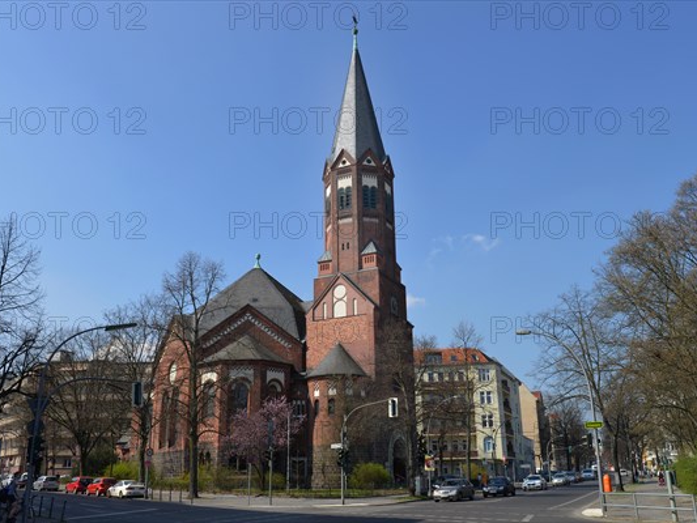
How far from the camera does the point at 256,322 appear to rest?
56487 millimetres

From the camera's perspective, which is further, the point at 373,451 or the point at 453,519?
the point at 373,451

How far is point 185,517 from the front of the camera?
25.3 metres

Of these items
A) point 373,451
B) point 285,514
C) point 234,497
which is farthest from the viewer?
point 373,451

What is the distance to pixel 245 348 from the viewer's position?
52555 mm

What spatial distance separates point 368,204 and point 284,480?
2511 centimetres

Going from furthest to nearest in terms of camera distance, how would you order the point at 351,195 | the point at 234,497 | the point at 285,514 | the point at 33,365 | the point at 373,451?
the point at 351,195
the point at 373,451
the point at 234,497
the point at 33,365
the point at 285,514

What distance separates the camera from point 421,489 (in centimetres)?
4266

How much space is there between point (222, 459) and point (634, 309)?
32772mm

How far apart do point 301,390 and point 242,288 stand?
14.1 metres

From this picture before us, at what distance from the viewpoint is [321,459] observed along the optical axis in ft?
162

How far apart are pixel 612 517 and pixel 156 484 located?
119 ft

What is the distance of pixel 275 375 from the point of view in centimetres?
5258

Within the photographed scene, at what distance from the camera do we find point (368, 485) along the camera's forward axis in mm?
45017

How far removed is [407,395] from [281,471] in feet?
43.1

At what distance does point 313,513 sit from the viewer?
90.1 ft

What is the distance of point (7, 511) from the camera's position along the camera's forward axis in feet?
67.4

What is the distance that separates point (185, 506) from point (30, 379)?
1267 cm

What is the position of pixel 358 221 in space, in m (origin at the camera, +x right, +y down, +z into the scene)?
(0.95, -3.60, 57.84)

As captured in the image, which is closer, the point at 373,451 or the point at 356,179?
the point at 373,451

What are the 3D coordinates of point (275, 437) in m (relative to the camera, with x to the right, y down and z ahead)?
(-5.47, 13.15, 47.95)

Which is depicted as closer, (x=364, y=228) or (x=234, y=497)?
(x=234, y=497)

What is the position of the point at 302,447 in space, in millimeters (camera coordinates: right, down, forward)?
(-3682, 14998, 51585)
